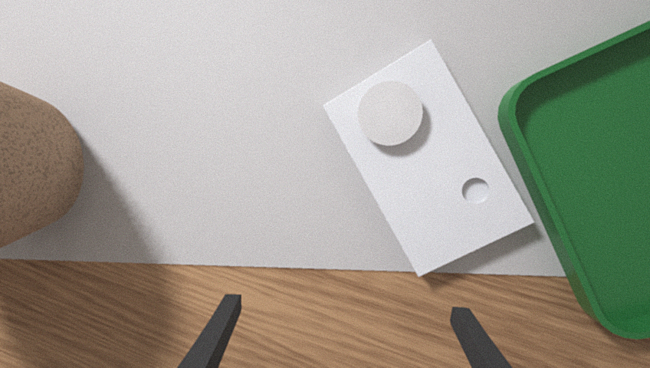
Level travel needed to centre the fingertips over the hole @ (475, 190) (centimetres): 8.0
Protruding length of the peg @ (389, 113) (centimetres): 0.8
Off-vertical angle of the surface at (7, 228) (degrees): 11
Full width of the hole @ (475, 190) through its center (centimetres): 1.4
